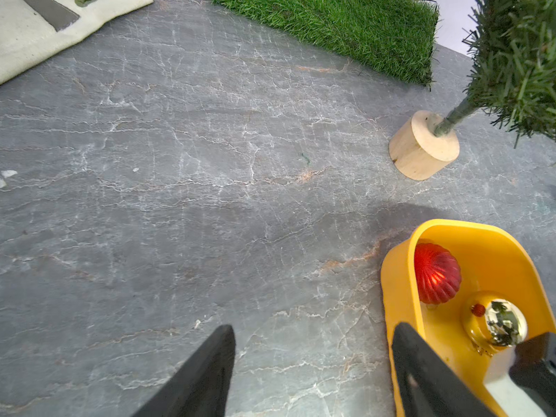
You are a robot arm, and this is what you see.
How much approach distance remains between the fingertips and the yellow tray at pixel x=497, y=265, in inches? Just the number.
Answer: 5.8
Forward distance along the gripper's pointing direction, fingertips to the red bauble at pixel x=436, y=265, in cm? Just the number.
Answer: 11.7
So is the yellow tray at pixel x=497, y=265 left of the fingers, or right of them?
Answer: right
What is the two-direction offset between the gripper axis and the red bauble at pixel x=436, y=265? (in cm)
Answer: 12.4 right / 6.4 down
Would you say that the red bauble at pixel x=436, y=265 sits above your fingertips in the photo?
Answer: yes
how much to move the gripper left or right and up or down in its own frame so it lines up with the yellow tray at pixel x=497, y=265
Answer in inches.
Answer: 8.5 right / 3.6 down
